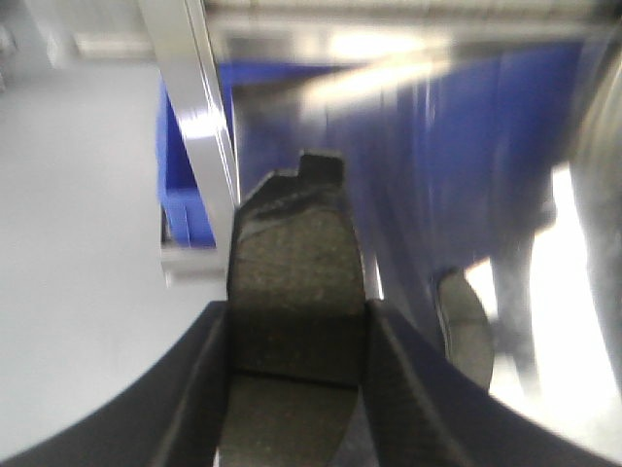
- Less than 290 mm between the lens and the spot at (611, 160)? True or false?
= False.
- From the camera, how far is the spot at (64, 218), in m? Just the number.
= 1.469
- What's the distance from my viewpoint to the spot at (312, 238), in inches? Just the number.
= 4.4
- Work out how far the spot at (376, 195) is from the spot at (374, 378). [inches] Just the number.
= 15.7
